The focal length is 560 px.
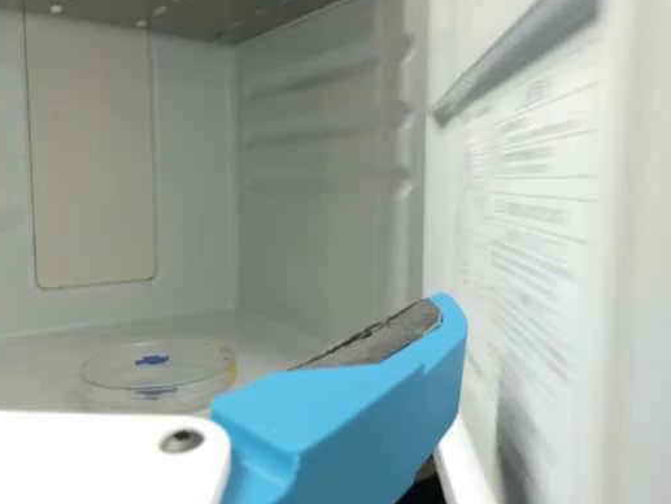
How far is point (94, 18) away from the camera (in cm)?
50.4

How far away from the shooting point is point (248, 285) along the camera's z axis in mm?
592

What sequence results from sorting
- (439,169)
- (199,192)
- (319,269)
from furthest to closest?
(199,192) → (319,269) → (439,169)

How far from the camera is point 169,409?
347 millimetres

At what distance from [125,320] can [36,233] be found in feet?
0.366

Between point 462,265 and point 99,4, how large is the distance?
1.272ft

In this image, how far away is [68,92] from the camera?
0.514 metres

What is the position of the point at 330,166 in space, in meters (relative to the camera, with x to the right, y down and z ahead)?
(-0.004, -0.069, 0.456)

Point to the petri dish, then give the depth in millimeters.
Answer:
(158, 372), 389 millimeters

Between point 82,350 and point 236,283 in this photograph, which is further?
point 236,283

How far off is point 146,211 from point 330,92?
0.748 ft

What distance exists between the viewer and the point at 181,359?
0.405 m

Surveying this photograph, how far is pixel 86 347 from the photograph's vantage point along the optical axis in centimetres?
49.5

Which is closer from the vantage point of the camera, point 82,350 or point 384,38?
point 384,38

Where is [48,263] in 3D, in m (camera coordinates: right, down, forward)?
(-0.256, 0.009, 0.526)

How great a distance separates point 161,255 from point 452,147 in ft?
1.219

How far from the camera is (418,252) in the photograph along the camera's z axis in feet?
1.245

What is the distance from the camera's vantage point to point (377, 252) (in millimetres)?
408
